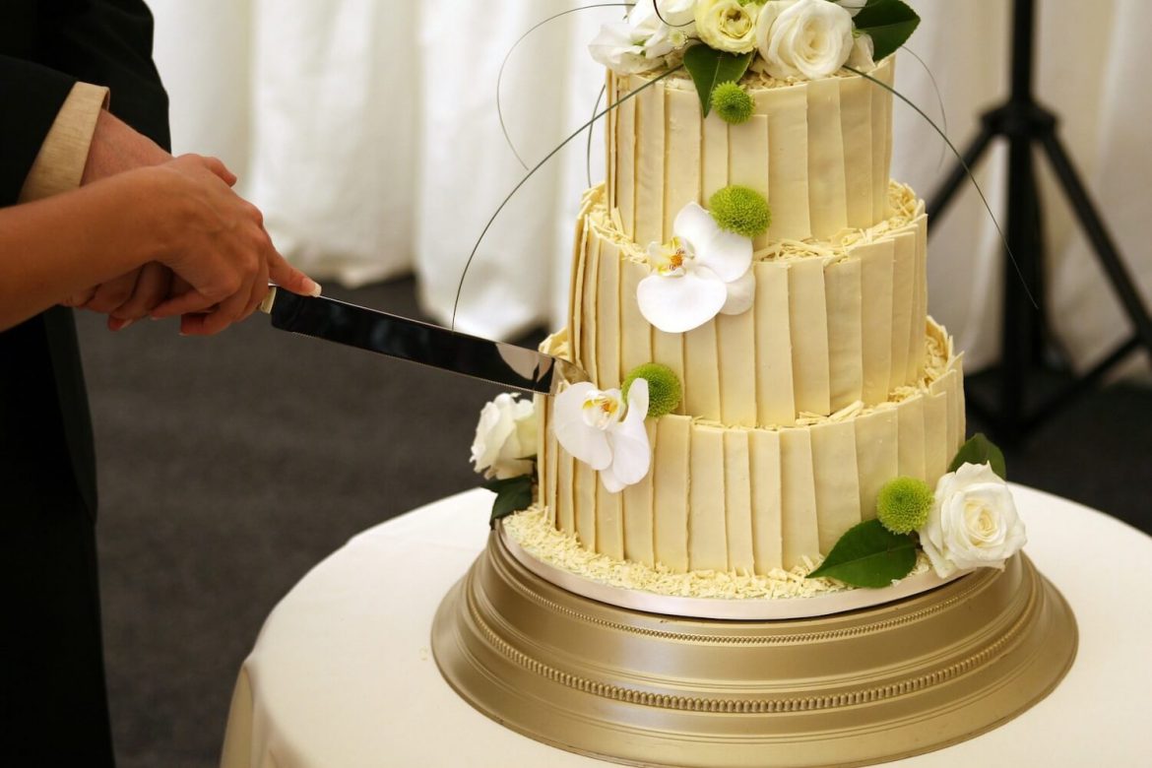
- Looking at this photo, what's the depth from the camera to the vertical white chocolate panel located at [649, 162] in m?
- Approximately 1.50 metres
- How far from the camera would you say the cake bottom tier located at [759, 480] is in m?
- Approximately 1.49 metres
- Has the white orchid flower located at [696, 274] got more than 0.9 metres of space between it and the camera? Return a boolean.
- True
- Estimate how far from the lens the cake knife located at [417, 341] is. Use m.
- Approximately 1.47 metres
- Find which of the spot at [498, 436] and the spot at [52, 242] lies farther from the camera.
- The spot at [498, 436]
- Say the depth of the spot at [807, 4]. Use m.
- Approximately 1.42 metres
